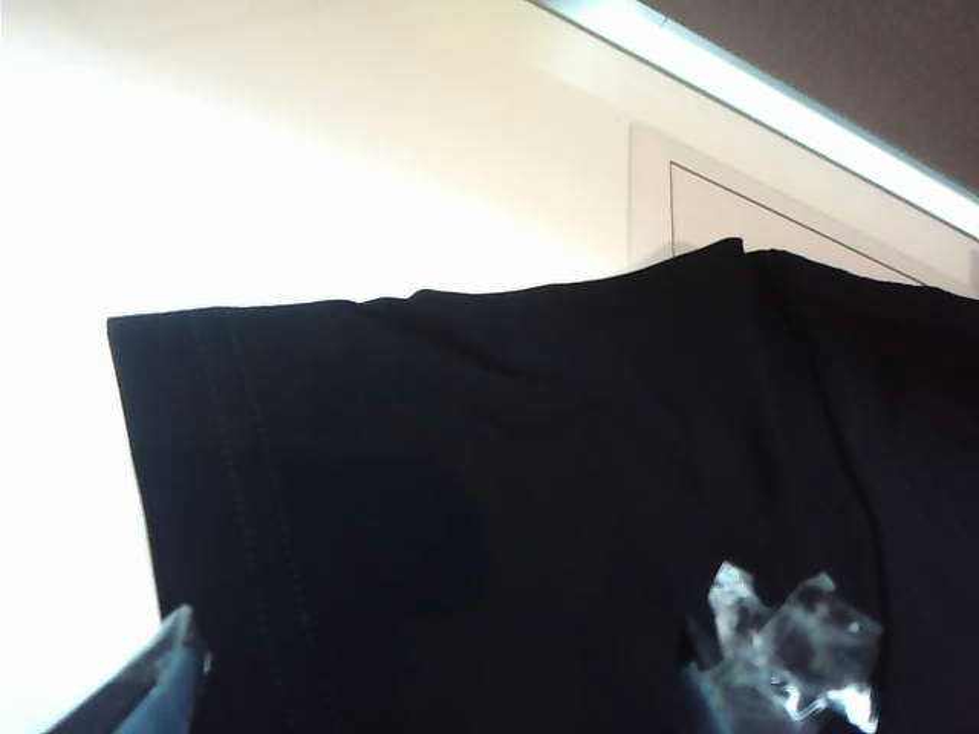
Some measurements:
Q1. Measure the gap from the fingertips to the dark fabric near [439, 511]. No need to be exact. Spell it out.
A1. Forty-two millimetres

